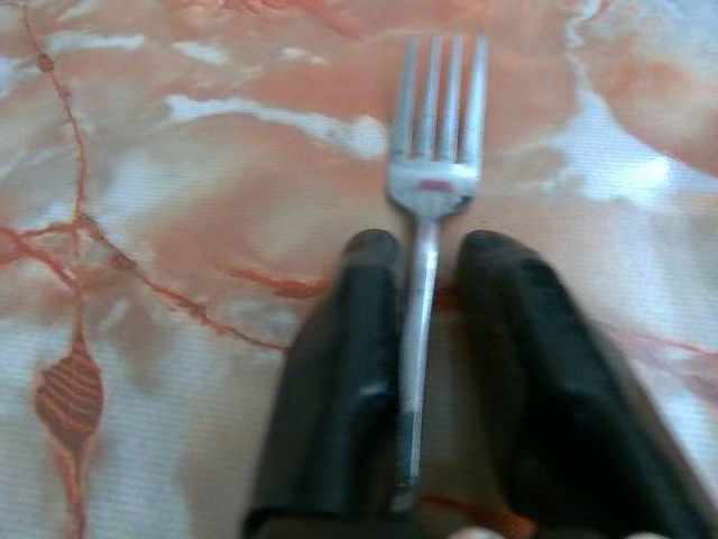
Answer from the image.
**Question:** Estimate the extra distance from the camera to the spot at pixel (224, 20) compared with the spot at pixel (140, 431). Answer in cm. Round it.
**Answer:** approx. 8 cm

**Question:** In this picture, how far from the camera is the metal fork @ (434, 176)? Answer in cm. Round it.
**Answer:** approx. 12 cm

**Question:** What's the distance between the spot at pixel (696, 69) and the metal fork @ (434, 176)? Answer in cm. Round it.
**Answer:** approx. 9 cm

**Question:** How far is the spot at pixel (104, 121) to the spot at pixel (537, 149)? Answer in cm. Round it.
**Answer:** approx. 13 cm

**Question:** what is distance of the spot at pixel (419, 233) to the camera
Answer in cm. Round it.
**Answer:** approx. 11 cm

